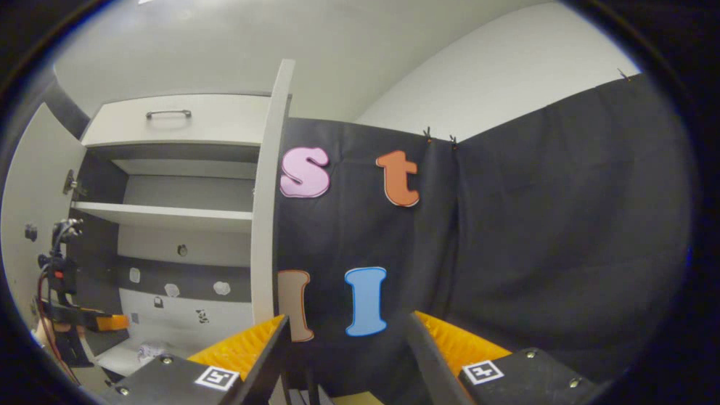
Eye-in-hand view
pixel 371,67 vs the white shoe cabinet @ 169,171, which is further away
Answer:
Pixel 371,67.
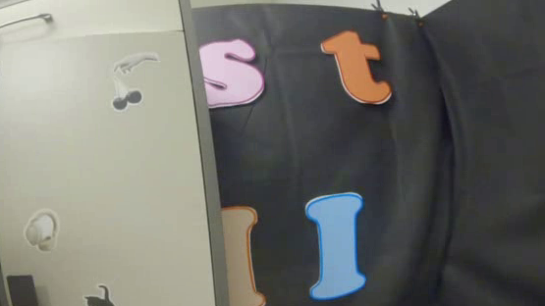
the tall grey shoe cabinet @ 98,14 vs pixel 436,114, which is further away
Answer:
Pixel 436,114.
